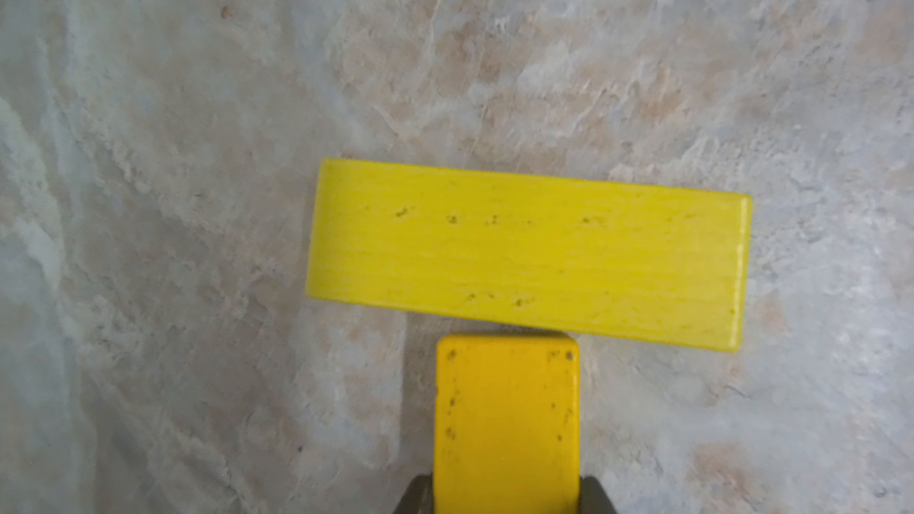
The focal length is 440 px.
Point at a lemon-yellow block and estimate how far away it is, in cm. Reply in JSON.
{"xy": [525, 254], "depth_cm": 8.6}
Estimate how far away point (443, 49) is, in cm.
10.1
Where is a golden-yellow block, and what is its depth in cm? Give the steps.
Pixel: (506, 415)
Edge pixels: (434, 475), (578, 476)
Size in the image = √((578 - 434)² + (476 - 475)²) = 144 px
True size ≈ 2.7 cm
Depth = focal length × true size / size in the image = 440 × 2.7 / 144 = 8.2 cm
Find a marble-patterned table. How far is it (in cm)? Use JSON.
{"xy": [106, 104], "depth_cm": 11.0}
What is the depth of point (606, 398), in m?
0.09
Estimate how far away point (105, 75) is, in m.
0.11
